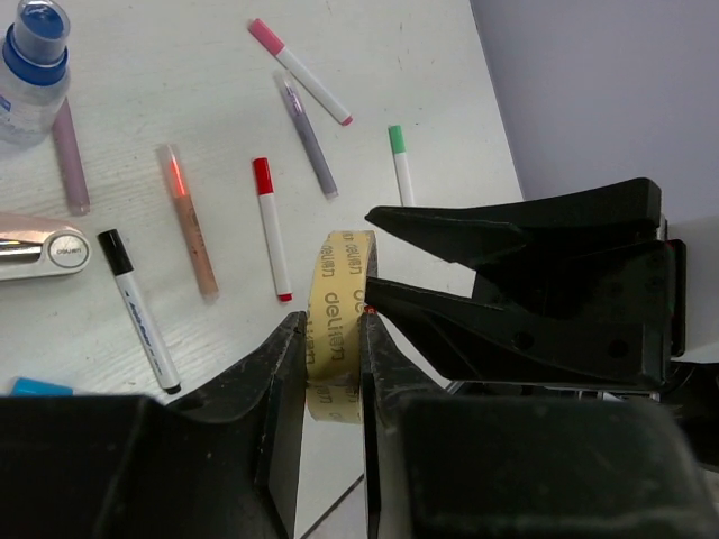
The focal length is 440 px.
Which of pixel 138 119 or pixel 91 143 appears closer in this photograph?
pixel 91 143

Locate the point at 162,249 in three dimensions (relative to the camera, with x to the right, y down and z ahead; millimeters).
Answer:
(-138, -17, 320)

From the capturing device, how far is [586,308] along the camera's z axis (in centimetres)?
18.1

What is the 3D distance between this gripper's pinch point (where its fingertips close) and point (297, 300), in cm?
24.9

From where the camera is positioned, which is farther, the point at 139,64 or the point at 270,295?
the point at 270,295

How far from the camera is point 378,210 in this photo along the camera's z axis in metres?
0.213

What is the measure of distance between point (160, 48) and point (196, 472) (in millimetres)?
353

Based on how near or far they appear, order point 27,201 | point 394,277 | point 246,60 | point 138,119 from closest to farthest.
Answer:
1. point 27,201
2. point 138,119
3. point 246,60
4. point 394,277

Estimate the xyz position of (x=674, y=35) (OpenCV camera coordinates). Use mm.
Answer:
(382, -282, 516)

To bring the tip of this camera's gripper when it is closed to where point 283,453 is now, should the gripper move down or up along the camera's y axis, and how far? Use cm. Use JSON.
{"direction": "down", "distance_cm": 2.6}

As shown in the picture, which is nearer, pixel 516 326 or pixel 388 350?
pixel 388 350

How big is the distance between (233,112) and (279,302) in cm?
16.2

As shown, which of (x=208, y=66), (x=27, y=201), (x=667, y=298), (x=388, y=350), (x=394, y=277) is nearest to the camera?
(x=388, y=350)

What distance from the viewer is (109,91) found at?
0.300 m

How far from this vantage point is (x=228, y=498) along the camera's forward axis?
64 millimetres

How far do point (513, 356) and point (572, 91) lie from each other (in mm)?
577

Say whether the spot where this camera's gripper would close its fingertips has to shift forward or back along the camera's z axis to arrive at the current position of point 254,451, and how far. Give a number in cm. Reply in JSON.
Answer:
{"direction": "back", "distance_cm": 7.3}

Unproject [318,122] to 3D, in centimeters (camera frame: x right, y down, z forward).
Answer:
(-3.1, -14.4, 41.9)

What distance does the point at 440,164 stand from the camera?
0.538 m

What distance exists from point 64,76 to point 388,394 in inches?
8.72

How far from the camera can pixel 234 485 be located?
64mm

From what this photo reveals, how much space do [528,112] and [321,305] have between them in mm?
638

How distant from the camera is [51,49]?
0.178 meters

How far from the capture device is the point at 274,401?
0.308ft

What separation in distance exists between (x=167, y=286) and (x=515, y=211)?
245 millimetres

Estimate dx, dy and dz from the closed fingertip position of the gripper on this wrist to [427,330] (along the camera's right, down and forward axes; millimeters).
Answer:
(40, 9, 49)

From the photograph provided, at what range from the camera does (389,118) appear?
0.482 metres
